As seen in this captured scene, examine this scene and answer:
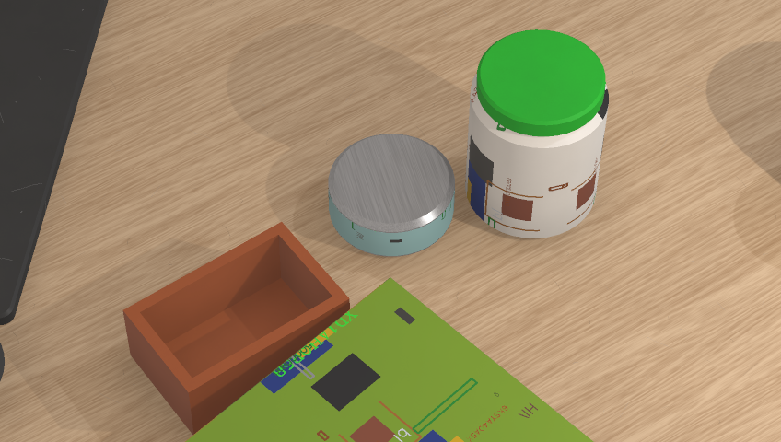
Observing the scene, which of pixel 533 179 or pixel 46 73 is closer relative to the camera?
pixel 533 179

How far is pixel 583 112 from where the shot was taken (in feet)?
4.175

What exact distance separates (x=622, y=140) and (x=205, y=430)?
1.283ft

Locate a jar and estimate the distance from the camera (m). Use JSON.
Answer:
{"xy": [535, 133], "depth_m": 1.274}

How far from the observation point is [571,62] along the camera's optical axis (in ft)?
4.258

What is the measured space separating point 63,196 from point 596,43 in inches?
15.81

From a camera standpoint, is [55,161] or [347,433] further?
[55,161]

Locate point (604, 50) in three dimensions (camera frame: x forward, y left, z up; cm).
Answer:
(146.8, -15.6, 12.4)

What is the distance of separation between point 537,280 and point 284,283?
0.551 feet

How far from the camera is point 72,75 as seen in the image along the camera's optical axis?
1432 mm

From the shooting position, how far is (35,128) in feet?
4.600

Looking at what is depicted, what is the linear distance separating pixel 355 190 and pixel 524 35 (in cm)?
15.2

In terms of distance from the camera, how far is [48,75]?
143.2 centimetres

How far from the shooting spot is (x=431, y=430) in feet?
3.945

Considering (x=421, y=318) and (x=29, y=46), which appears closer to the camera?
(x=421, y=318)

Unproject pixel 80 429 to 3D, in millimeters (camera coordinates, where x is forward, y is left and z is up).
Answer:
(1265, 194, -131)

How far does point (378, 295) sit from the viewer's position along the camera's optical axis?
49.74 inches

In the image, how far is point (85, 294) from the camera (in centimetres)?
133.0
